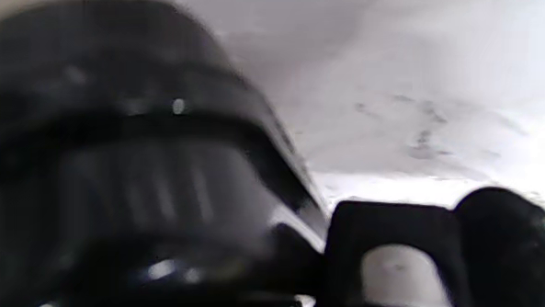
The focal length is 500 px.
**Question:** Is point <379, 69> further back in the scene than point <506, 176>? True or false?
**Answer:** False.

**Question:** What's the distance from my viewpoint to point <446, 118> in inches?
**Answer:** 5.4 inches.

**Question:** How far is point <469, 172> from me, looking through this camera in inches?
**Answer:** 6.2 inches.

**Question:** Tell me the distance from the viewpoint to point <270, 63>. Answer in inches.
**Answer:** 5.0 inches.

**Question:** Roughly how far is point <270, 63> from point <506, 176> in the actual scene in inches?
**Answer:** 3.2 inches.

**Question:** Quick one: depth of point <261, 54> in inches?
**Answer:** 4.9 inches.

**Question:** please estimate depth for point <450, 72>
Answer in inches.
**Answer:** 4.8 inches.

